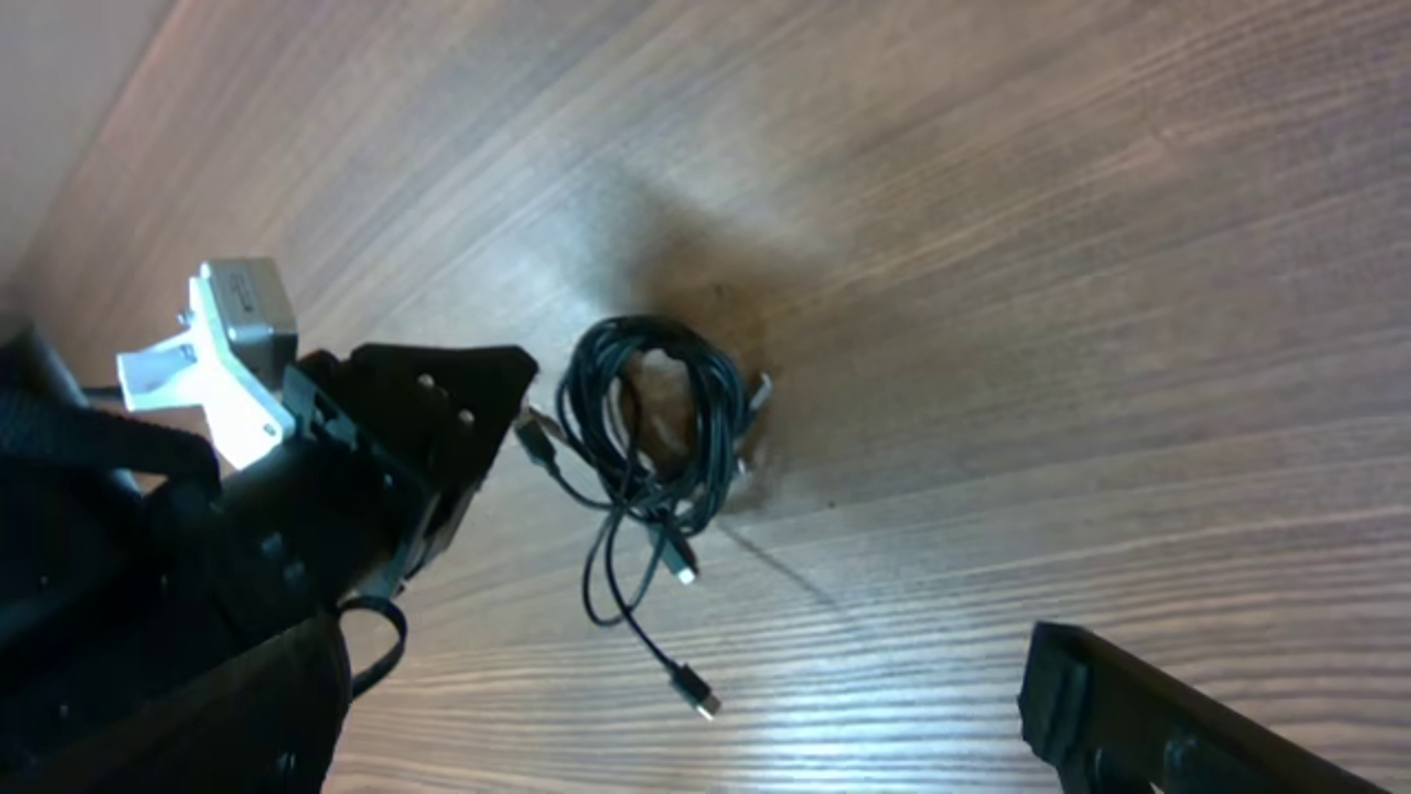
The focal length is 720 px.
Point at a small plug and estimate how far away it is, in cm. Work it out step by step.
Location: (688, 684)
Edges: (672, 670), (718, 711)
Apparent size = sqrt((718 - 672)**2 + (711 - 670)**2) = 62 px
Physical size ~ 3.2 cm
Depth = focal length * physical size / apparent size = 720 * 3.2 / 62 = 37.2 cm
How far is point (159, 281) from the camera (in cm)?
60.3
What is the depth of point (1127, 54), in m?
0.23
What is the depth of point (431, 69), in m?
0.39
